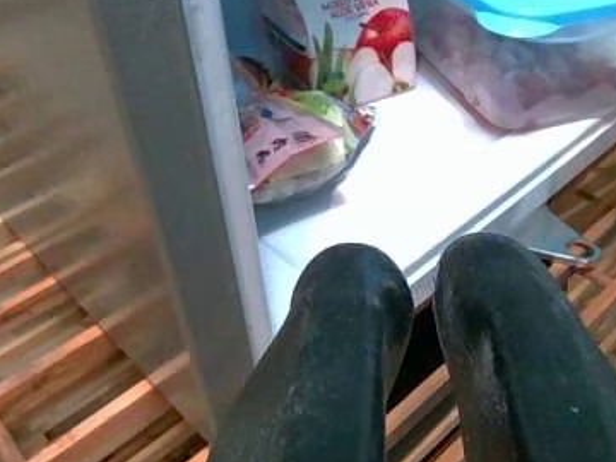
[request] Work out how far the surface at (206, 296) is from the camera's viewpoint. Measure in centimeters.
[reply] 22.2
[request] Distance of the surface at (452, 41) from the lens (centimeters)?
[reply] 37.9
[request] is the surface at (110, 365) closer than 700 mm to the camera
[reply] Yes.
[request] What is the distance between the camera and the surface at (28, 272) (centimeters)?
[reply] 37.1
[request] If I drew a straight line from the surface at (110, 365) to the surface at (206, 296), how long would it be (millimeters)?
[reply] 132
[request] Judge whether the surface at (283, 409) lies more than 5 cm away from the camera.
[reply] Yes.
